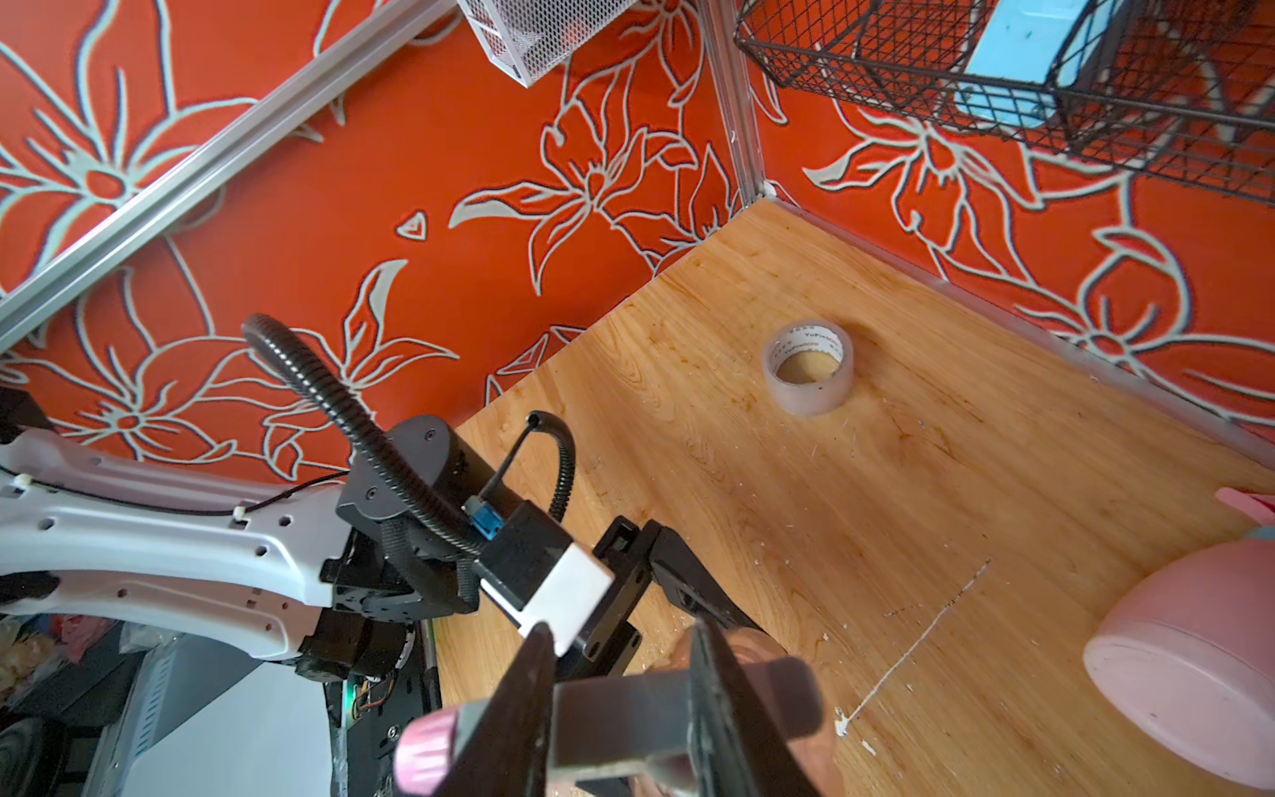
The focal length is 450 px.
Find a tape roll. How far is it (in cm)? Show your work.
Location: (807, 400)
Opposite edges: (807, 320), (807, 416)
Size in pixels = 416 - 320 = 96 px
Physical size ≈ 10.4 cm
Distance from the camera = focal length × physical size / size in pixels = 450 × 10.4 / 96 = 48.8 cm
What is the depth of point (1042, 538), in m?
0.358
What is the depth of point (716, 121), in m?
0.695
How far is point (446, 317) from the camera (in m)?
0.686
